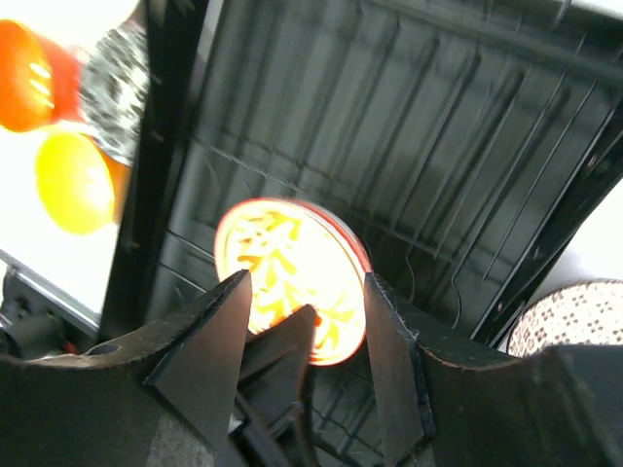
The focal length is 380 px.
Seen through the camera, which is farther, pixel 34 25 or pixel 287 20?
pixel 34 25

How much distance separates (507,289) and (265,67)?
250 millimetres

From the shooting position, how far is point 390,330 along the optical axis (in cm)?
8.9

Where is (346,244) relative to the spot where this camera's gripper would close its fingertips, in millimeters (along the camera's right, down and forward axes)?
(20, -11, 63)

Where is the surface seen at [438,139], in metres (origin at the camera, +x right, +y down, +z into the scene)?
(0.086, -0.066, 0.276)

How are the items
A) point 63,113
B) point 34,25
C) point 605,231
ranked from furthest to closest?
point 34,25 > point 63,113 > point 605,231

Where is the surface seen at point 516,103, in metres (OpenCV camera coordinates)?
(0.130, -0.084, 0.251)

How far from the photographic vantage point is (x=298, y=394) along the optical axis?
0.228 meters

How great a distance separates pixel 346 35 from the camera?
0.913 feet

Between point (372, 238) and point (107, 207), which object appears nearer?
point (372, 238)

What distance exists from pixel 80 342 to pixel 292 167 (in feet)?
1.337

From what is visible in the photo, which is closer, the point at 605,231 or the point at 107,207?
the point at 605,231

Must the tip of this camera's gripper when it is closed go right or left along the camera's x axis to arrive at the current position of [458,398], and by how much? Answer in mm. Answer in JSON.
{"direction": "right", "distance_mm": 23}

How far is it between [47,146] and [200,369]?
1.312ft

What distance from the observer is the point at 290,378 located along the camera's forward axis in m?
0.238

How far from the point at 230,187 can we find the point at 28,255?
14.47 inches

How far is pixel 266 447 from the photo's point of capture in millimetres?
198

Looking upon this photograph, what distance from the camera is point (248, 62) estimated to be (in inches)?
12.23

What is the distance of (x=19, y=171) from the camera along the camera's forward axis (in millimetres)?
487

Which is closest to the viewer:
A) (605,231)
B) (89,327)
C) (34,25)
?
(605,231)

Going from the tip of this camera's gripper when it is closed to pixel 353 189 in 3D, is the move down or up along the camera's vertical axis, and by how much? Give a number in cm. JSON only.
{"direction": "up", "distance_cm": 5.2}

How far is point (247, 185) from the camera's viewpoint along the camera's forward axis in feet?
1.129

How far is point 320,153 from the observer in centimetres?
31.2

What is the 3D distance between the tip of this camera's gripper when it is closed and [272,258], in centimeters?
12.2

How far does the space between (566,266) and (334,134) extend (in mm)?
196

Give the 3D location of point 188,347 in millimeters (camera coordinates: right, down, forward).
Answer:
(-28, 25, 80)

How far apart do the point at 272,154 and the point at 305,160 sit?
31mm
